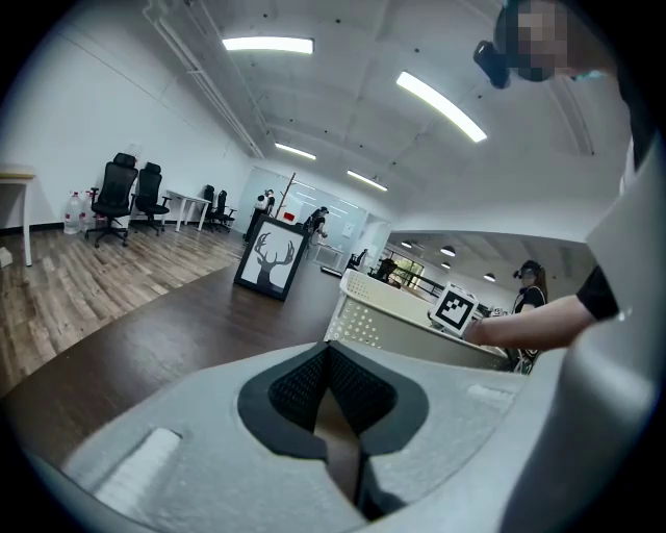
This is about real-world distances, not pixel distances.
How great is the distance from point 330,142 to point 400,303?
493.1 cm

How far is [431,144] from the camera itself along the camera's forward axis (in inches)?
94.14

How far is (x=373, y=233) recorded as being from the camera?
492.6 cm

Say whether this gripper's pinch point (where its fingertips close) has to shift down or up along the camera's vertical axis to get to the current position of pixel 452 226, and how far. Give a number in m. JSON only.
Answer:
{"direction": "up", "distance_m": 0.849}

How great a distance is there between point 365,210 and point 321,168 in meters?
2.024

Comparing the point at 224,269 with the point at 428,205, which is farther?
the point at 428,205

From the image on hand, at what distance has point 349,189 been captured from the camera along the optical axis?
478.1cm

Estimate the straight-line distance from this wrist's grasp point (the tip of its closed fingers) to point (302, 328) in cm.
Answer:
24.9

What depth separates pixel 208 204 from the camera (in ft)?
11.234

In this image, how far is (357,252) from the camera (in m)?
4.989

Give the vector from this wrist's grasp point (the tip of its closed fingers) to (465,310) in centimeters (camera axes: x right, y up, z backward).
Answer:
(22.1, -2.4, -10.1)

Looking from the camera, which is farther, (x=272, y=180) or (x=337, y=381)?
(x=272, y=180)

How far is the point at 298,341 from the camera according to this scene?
0.937ft

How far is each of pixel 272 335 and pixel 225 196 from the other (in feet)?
16.535

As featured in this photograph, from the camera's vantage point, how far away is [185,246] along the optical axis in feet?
7.113

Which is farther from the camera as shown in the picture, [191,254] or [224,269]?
[191,254]

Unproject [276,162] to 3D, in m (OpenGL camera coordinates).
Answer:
(-1.773, 3.399, -4.583)

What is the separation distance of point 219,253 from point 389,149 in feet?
14.470

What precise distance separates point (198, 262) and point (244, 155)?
4.094 meters

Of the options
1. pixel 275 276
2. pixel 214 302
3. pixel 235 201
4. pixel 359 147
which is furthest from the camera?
pixel 235 201

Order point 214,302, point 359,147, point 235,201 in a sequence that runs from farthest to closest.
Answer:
point 235,201
point 359,147
point 214,302

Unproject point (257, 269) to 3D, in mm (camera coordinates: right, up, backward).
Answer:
(-198, -12, -411)

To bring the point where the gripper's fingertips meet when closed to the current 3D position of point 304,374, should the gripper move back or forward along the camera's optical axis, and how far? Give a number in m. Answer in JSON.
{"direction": "back", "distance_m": 0.039}

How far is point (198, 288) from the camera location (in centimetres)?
29.2

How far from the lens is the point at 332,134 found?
3.479 metres

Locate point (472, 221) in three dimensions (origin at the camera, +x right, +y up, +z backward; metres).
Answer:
(2.649, 0.804, -2.267)

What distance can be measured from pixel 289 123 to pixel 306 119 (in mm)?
621
